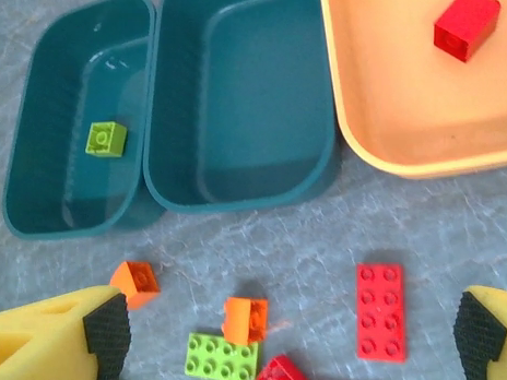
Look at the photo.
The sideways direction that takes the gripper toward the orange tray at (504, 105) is right.
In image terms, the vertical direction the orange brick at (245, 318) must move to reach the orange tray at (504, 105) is up.
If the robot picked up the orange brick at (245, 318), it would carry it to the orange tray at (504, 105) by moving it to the right in the frame.
